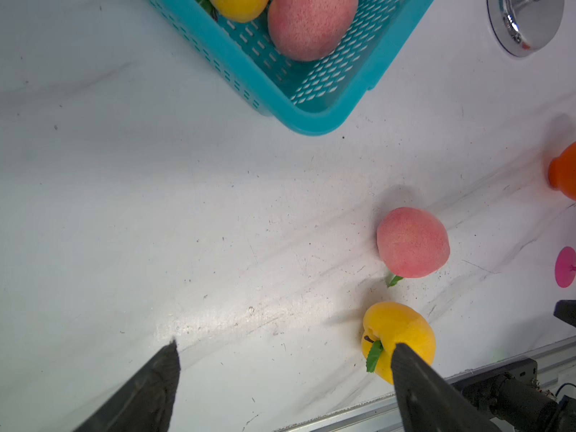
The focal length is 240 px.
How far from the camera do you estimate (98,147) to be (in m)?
0.200

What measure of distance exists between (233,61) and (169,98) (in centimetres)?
11.3

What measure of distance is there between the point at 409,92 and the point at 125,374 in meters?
0.430

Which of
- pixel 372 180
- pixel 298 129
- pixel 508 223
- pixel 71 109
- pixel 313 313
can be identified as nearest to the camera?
pixel 298 129

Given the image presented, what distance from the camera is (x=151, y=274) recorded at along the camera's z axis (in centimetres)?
22.1

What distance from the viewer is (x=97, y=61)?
7.73 inches

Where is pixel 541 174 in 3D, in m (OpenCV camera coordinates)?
(0.438, -0.067, 0.435)

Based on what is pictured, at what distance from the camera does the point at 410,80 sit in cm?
31.8

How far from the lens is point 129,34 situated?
0.203 m

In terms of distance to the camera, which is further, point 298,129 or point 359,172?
point 359,172

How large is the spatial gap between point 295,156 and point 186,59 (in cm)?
13.4

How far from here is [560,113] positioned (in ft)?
1.458

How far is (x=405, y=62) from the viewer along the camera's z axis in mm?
314

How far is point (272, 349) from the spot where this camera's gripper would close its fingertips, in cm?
19.6

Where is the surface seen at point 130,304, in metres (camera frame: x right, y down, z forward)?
(-0.144, 0.075, 0.216)

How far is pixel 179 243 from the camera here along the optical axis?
22.8 cm

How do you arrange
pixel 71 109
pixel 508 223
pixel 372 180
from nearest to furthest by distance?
pixel 71 109, pixel 372 180, pixel 508 223

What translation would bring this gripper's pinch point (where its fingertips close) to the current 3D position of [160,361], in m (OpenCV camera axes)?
(-0.042, -0.003, -0.011)

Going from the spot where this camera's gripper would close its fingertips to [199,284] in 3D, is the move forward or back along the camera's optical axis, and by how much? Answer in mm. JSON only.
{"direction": "forward", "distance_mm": 142}

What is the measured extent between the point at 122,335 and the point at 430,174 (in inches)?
15.72

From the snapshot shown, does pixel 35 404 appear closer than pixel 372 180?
Yes

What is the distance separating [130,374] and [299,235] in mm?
205

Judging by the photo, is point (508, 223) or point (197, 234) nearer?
point (197, 234)

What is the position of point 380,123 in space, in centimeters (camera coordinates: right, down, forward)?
(11.4, -10.7, 30.5)

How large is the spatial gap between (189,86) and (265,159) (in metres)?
0.095

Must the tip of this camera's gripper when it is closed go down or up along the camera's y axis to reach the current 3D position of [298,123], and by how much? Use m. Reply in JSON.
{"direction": "up", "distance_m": 0.105}

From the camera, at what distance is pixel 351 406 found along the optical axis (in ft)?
1.030
